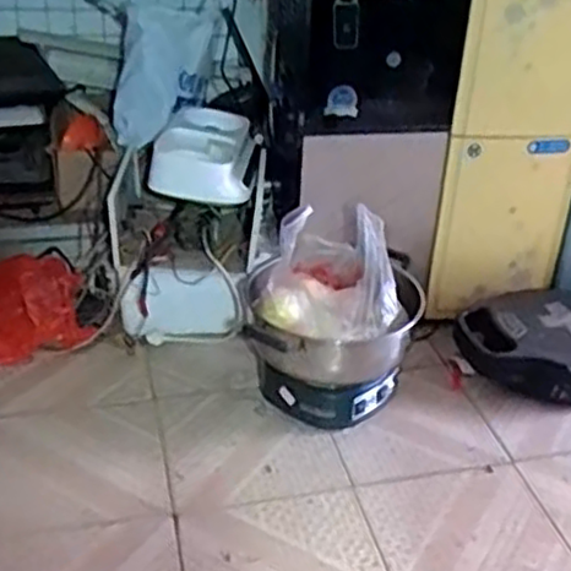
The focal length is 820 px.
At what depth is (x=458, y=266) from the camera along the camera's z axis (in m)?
1.770

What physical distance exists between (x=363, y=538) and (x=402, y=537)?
6.3cm

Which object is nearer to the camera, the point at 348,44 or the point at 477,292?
the point at 348,44

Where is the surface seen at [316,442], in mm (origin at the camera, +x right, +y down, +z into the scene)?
(57, 286, 1495)

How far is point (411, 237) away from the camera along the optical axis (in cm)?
172.5

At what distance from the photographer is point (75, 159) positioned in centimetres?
183.8

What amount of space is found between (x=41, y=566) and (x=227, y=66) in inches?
50.77

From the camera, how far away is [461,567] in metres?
1.258

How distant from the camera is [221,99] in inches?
83.00

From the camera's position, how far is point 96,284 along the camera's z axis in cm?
173.2

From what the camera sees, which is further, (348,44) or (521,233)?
(521,233)

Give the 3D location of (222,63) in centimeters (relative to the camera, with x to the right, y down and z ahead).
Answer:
(-15.6, -55.1, 203.9)

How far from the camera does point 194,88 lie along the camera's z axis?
1.836 meters

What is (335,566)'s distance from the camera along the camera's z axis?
1.260m

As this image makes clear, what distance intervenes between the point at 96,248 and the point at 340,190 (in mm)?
574

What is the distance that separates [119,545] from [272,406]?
409mm

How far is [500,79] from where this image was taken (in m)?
1.581

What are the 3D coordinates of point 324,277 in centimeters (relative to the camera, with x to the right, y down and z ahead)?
(7.8, -1.6, 166.4)

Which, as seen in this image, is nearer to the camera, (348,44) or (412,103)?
(348,44)

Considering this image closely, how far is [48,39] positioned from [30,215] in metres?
0.508

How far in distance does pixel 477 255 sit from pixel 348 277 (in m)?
0.327
